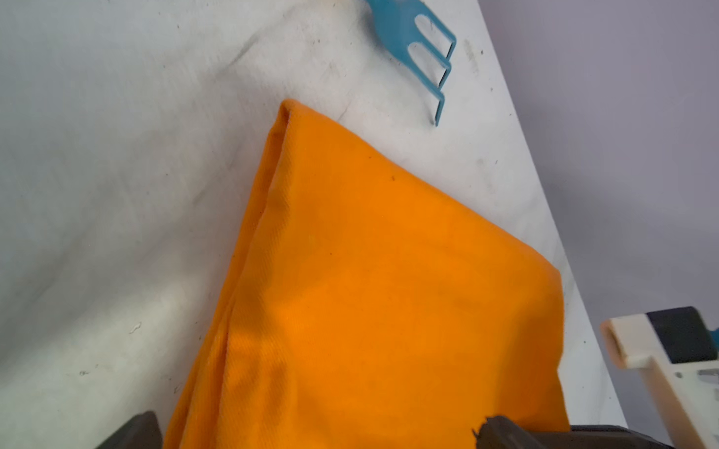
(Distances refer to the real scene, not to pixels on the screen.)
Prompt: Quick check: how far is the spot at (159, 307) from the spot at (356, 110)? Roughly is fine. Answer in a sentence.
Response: The spot at (356, 110) lies at a distance from the spot at (159, 307) of about 18 cm.

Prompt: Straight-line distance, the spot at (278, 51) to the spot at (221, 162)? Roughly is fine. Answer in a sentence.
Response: The distance from the spot at (278, 51) to the spot at (221, 162) is 9 cm.

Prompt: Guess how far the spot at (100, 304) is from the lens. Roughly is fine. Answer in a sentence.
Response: The photo places the spot at (100, 304) at a depth of 13 cm.

